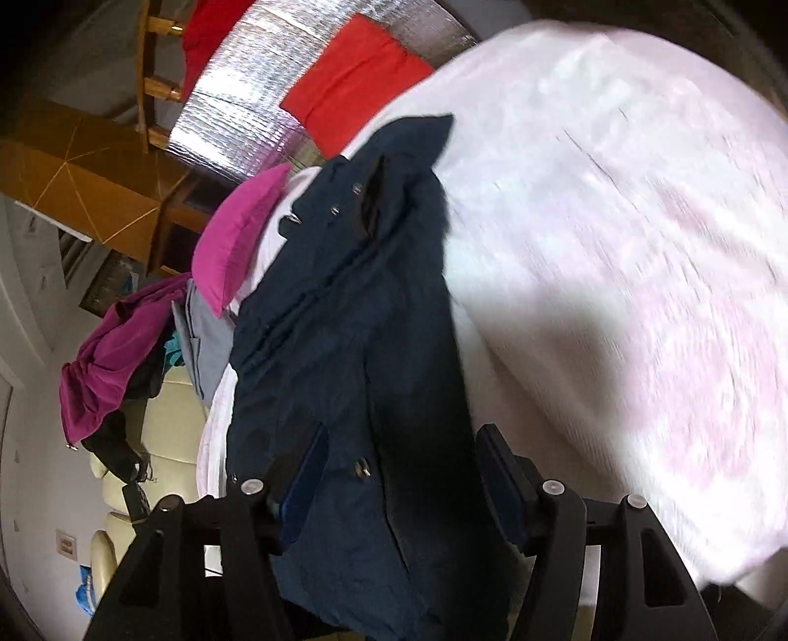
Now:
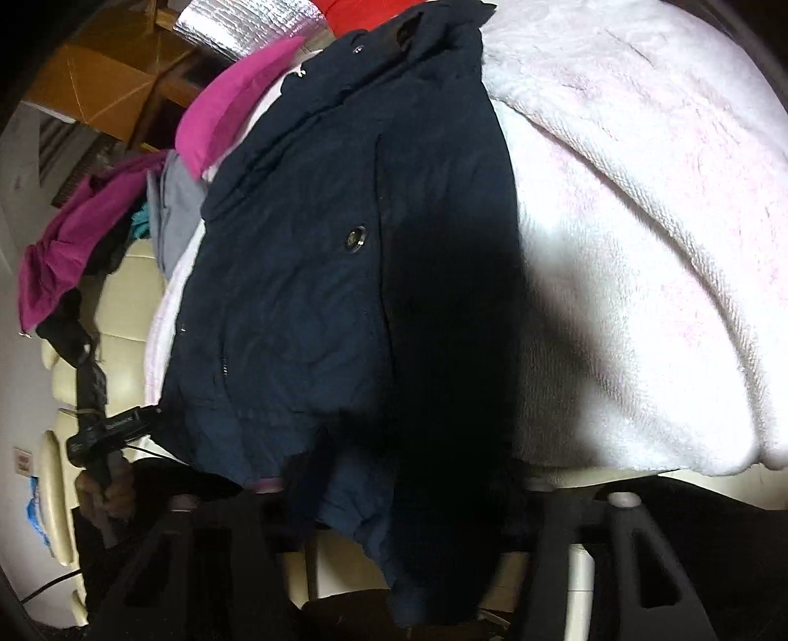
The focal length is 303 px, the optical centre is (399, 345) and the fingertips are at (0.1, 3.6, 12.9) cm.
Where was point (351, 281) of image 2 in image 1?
[364, 504]
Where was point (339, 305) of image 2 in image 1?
[359, 519]
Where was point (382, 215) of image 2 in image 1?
[379, 448]
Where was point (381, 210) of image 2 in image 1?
[377, 444]
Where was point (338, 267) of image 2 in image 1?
[353, 487]
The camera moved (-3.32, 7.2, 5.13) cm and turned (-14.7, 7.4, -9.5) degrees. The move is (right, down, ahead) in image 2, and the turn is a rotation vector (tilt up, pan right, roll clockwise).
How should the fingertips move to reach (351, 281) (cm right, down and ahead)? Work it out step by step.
Same point in image 1: (364, 504)
Lens distortion: too large to triangulate
Depth ≈ 13.1 cm
Right of the camera = (x − centre x) × depth ÷ focal length = (351 − 399) × 13.1 ÷ 303 = -2.1 cm
Down from the camera = (y − centre y) × depth ÷ focal length = (281 − 345) × 13.1 ÷ 303 = -2.8 cm
Offset = (right, down, depth) − fingertips = (-2.1, -2.8, 13.1) − (0.1, 3.6, 12.9) = (-2.2, -6.4, 0.2) cm
If I closed now, would that point be between the fingertips? no
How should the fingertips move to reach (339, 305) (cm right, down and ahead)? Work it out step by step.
Same point in image 1: (359, 519)
Lens distortion: too large to triangulate
Depth ≈ 13.2 cm
Right of the camera = (x − centre x) × depth ÷ focal length = (339 − 399) × 13.2 ÷ 303 = -2.6 cm
Down from the camera = (y − centre y) × depth ÷ focal length = (305 − 345) × 13.2 ÷ 303 = -1.7 cm
Offset = (right, down, depth) − fingertips = (-2.6, -1.7, 13.2) − (0.1, 3.6, 12.9) = (-2.7, -5.3, 0.3) cm
If I closed now, would that point be between the fingertips? no
